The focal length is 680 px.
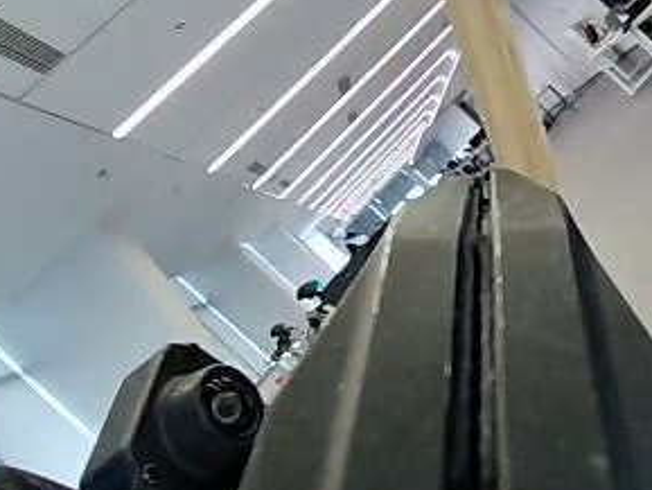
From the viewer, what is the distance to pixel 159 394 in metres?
0.28

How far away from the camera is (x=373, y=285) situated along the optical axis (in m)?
0.07

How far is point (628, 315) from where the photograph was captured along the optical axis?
6.4 centimetres

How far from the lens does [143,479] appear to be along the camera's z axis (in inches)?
10.48

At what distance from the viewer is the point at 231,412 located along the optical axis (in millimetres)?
275

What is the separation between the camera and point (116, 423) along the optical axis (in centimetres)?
29.4

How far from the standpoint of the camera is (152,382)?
29.2 cm

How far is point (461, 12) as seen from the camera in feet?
0.38

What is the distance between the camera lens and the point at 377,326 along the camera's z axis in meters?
0.07
